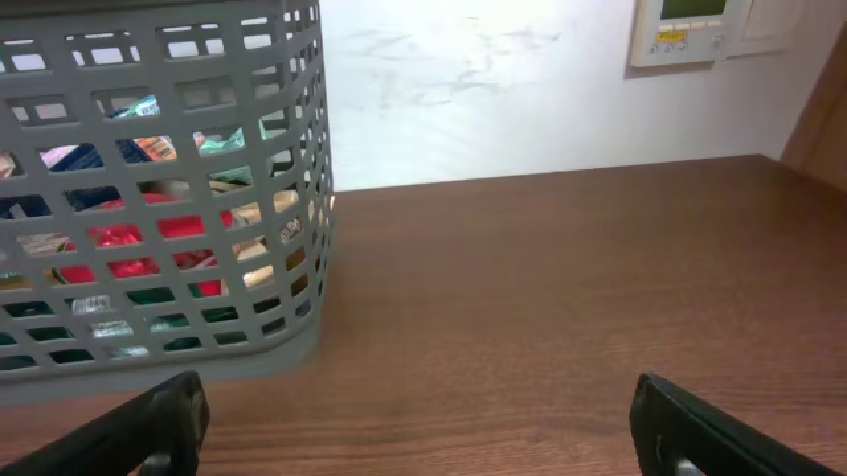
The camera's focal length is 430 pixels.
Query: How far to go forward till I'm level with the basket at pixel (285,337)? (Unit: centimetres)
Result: 17.8 cm from the fingertips.
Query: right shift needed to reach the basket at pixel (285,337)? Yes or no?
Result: No.
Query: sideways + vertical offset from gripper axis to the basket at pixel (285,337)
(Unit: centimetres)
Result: Move 9.8 cm left and 12.4 cm down.
